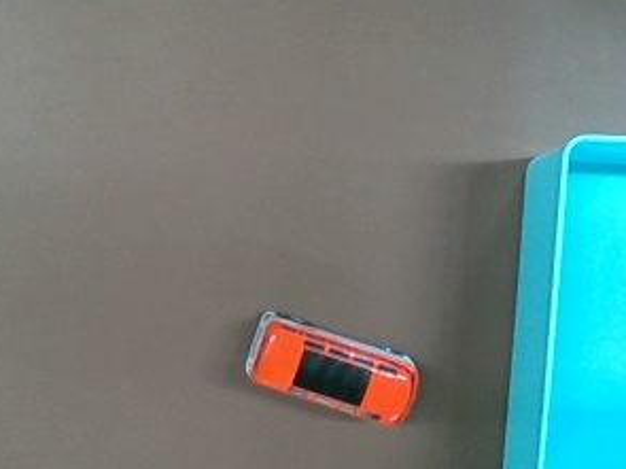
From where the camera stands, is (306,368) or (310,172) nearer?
(306,368)

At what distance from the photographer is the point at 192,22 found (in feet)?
1.990

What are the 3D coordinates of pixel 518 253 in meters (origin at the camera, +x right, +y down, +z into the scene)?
(0.155, 0.015, 0.634)

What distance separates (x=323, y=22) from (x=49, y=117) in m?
0.215

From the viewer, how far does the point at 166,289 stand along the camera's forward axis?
24.25 inches

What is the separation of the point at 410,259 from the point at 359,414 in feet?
0.410

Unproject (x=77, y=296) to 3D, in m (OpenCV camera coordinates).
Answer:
(-0.178, 0.047, 0.611)

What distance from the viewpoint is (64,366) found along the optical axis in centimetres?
61.3

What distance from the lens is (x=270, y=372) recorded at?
1.878 feet

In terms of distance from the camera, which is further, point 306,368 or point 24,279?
point 24,279

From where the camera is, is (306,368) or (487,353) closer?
(306,368)

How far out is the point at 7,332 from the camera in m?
0.609

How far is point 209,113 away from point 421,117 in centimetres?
15.8

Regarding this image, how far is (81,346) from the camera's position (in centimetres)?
61.3

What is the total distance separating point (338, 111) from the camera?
2.027 ft

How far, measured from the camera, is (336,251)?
0.624 meters

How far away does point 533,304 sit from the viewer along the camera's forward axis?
1.907 feet

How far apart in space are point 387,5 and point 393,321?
0.236 metres

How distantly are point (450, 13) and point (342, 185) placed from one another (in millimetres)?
150

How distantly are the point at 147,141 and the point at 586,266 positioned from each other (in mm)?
345

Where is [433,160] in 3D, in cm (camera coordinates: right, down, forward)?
(9.0, -5.5, 62.5)
